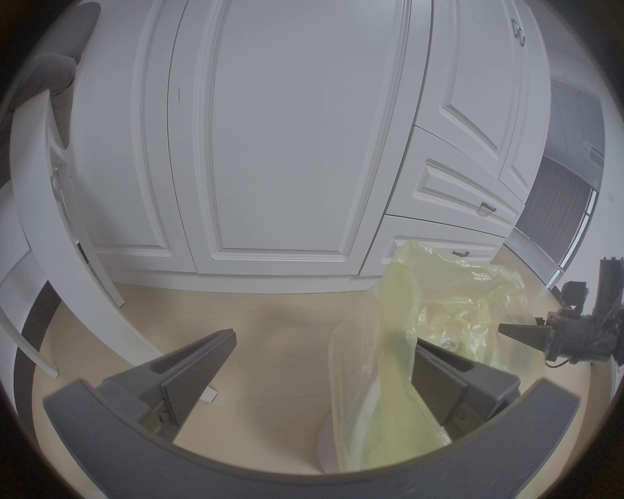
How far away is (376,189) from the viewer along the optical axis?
0.976 feet

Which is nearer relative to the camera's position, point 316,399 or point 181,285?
point 316,399

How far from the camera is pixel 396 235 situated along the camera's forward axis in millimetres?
375

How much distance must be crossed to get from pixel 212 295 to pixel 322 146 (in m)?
0.433

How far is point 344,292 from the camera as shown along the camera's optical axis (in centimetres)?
49.5

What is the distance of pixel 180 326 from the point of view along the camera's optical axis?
31.3 centimetres

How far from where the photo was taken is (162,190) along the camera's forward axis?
22.5cm

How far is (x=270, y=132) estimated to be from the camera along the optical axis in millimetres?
214

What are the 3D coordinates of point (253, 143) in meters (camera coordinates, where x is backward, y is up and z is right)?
(-0.219, 0.160, -0.087)

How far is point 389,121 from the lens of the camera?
223mm

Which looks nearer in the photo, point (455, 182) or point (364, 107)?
point (364, 107)

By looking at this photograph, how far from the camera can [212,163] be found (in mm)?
224

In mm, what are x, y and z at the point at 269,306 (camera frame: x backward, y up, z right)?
(-417, -145, -110)

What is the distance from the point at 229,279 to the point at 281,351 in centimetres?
20.9

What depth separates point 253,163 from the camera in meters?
0.238

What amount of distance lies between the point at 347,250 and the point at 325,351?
23.5 cm

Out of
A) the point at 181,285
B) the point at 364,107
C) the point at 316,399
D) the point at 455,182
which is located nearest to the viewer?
the point at 364,107

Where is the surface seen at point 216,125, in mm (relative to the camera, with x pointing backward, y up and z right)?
(-191, 182, -138)

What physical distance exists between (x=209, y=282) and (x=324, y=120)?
16.72 inches

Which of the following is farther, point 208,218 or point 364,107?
point 208,218

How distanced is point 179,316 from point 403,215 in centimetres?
58.1

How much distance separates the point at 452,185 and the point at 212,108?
0.491 m

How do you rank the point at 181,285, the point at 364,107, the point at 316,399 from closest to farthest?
the point at 364,107 → the point at 316,399 → the point at 181,285
